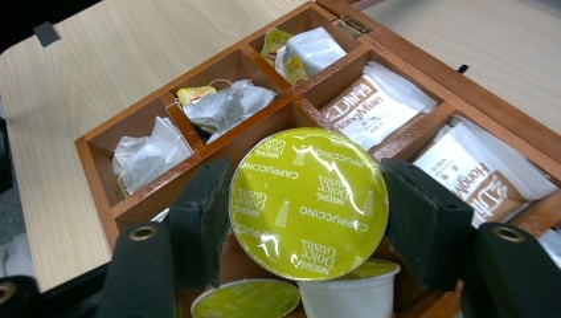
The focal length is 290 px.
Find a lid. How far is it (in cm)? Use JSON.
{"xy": [308, 194], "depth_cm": 7.9}
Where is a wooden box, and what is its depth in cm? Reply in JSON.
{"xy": [371, 43], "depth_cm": 18.4}
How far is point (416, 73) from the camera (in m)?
0.167
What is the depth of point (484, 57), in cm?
22.8
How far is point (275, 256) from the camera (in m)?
0.078
